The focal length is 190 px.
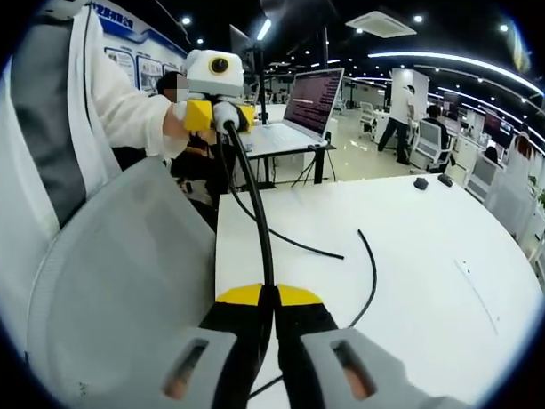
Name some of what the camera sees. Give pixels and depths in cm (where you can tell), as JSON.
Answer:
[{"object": "cable", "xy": [255, 192]}, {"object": "gland", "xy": [226, 116], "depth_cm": 12.8}]

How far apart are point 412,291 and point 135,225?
51.7 cm

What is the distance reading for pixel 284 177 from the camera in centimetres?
209.0

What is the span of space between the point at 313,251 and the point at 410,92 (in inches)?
139.48

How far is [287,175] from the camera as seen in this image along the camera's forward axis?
2.10m

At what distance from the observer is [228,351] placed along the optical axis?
47mm

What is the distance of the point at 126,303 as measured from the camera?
0.17 metres

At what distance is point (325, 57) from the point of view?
48.8 centimetres

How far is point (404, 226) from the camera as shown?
0.43 m

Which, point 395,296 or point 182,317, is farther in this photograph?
point 395,296

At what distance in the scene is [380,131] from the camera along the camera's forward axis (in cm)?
339.8

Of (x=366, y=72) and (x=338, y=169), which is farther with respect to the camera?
(x=366, y=72)

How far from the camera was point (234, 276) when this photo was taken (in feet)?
1.11

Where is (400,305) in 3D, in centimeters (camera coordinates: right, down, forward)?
(23.9, 18.9, 25.2)

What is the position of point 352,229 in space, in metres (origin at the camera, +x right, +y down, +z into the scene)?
(0.200, 0.064, 0.437)

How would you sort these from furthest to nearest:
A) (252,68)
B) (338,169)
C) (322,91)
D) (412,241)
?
(338,169) → (252,68) → (322,91) → (412,241)

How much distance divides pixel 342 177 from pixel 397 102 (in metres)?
2.00

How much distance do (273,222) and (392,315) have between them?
34.7cm
